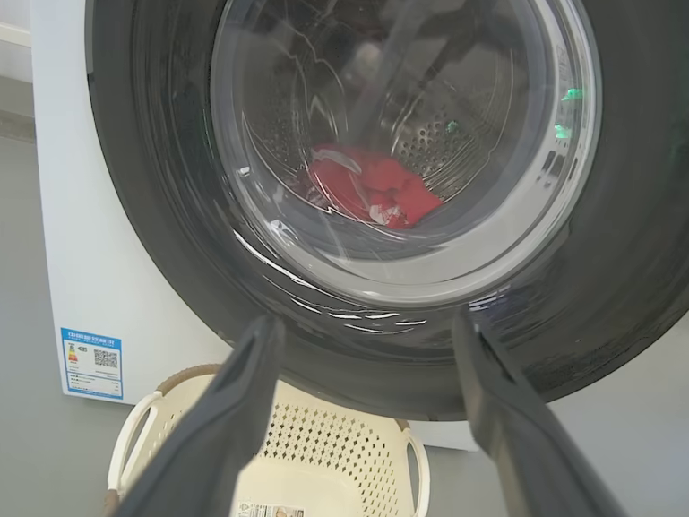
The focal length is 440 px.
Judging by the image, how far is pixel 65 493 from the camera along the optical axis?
1.557 ft

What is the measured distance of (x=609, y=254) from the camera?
27.4 centimetres

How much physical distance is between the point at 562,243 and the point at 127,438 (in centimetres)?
39.7

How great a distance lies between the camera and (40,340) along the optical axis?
2.020ft

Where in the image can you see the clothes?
(373,188)

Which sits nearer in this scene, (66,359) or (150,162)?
(150,162)

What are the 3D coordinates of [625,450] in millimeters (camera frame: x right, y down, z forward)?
(497, 341, 726)

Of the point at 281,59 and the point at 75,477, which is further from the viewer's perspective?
the point at 75,477

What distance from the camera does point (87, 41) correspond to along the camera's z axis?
32.5 cm

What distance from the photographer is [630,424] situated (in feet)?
2.590

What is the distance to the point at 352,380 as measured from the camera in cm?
37.4

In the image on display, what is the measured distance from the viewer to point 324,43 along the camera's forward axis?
0.376m

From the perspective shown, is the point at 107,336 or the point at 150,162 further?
the point at 107,336

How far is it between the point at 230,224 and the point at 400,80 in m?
0.204

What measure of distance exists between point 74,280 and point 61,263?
0.022 meters

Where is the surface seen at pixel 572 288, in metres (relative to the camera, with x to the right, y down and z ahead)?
(0.163, 0.022, 0.296)

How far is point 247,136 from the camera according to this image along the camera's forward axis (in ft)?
1.313

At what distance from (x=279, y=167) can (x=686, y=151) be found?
328mm
